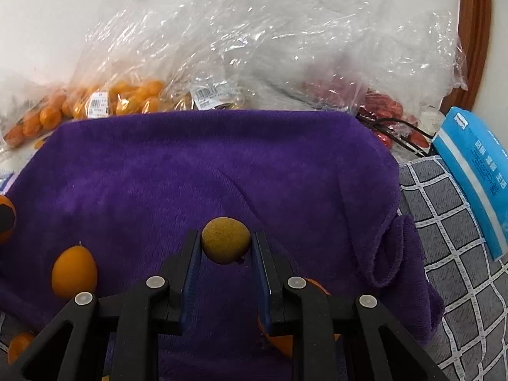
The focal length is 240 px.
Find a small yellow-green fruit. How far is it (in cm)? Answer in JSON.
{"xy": [226, 239], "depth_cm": 10.7}
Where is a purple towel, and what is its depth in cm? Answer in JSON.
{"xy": [124, 187], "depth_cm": 19.8}
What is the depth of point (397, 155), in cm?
20.2
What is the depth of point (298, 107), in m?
0.236
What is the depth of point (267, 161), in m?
0.208
